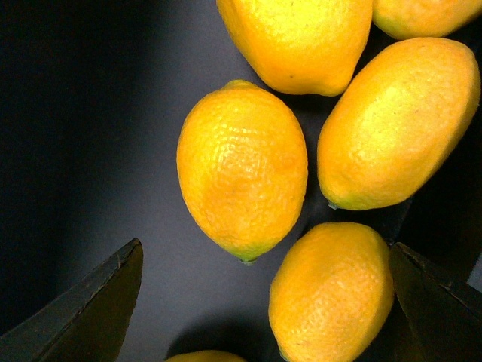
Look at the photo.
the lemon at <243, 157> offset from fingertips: left by 0.007 metres, up by 0.017 metres and forward by 0.036 metres
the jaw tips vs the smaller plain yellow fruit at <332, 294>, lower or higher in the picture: higher
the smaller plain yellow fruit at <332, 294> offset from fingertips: right by 0.032 metres, down by 0.037 metres and forward by 0.013 metres
